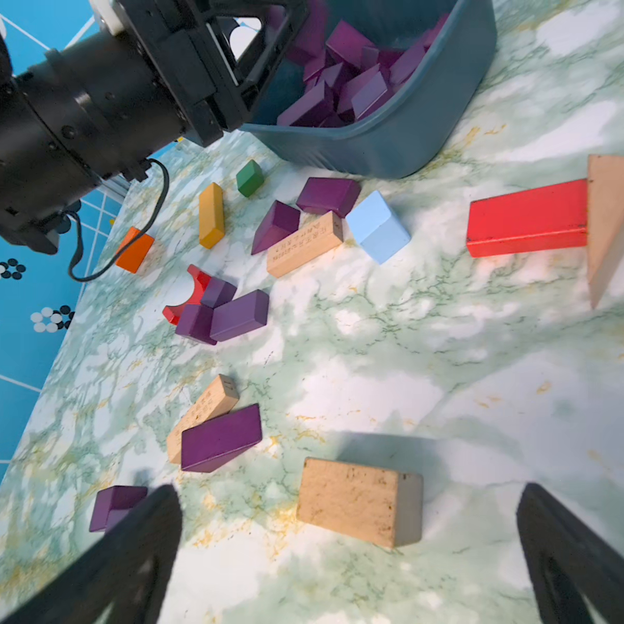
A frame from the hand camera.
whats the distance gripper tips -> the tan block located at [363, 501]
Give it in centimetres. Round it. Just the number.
8
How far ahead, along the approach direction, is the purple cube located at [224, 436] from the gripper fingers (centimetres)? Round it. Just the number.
13
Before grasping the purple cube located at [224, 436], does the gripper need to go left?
yes
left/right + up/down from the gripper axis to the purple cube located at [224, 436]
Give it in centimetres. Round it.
9 to the left and 11 down
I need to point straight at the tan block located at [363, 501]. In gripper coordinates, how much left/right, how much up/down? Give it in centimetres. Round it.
1 to the right and 6 down
